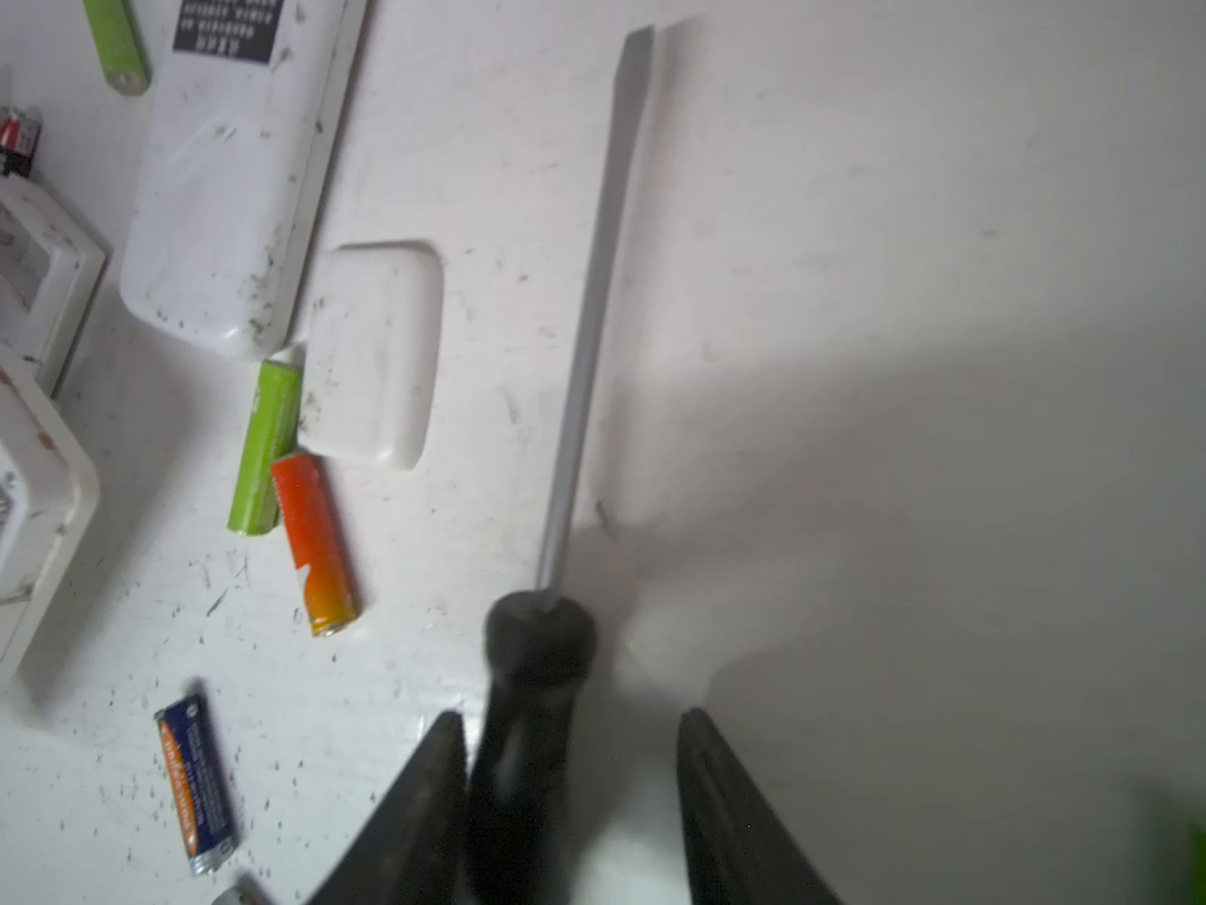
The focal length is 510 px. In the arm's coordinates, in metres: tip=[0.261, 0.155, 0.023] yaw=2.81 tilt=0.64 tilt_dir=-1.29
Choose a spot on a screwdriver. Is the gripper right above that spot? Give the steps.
Screwdriver: pixel (586, 314)
Going straight down, the gripper lands at: (594, 700)
Error right in the image ≈ 0.000 m
Error up in the image ≈ 0.077 m
Image right, in the arm's axes = (cos(yaw), sin(yaw)) = (cos(2.81), sin(2.81)) = (-0.946, 0.326)
Image up, in the arm's axes = (-sin(yaw), cos(yaw)) = (-0.326, -0.946)
Move = error right × image right + error up × image up = 0.000 × (-0.946, 0.326) + 0.077 × (-0.326, -0.946) = (-0.025, -0.073) m
Target = tip + move = (0.261, 0.155) + (-0.025, -0.073) = (0.236, 0.082) m
Length of the move = √((-0.025)² + (-0.073)²) = 0.077 m
Lined up (within 0.02 m)? 0.077 ≥ 0.02, so no
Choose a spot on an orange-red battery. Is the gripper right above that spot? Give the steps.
Orange-red battery: pixel (313, 540)
Going straight down, the gripper lands at: (594, 700)
Error right in the image ≈ -0.072 m
Error up in the image ≈ 0.030 m
Image right, in the arm's axes = (cos(yaw), sin(yaw)) = (cos(2.81), sin(2.81)) = (-0.946, 0.326)
Image up, in the arm's axes = (-sin(yaw), cos(yaw)) = (-0.326, -0.946)
Move = error right × image right + error up × image up = -0.072 × (-0.946, 0.326) + 0.030 × (-0.326, -0.946) = (0.058, -0.052) m
Target = tip + move = (0.261, 0.155) + (0.058, -0.052) = (0.319, 0.103) m
Length of the move = √(0.058² + (-0.052)²) = 0.078 m
Lined up (within 0.02 m)? 0.078 ≥ 0.02, so no
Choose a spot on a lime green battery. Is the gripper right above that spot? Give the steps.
Lime green battery: pixel (264, 447)
Going straight down, the gripper lands at: (594, 700)
Error right in the image ≈ -0.087 m
Error up in the image ≈ 0.052 m
Image right, in the arm's axes = (cos(yaw), sin(yaw)) = (cos(2.81), sin(2.81)) = (-0.946, 0.326)
Image up, in the arm's axes = (-sin(yaw), cos(yaw)) = (-0.326, -0.946)
Move = error right × image right + error up × image up = -0.087 × (-0.946, 0.326) + 0.052 × (-0.326, -0.946) = (0.065, -0.078) m
Target = tip + move = (0.261, 0.155) + (0.065, -0.078) = (0.326, 0.077) m
Length of the move = √(0.065² + (-0.078)²) = 0.102 m
Lined up (within 0.02 m)? 0.102 ≥ 0.02, so no
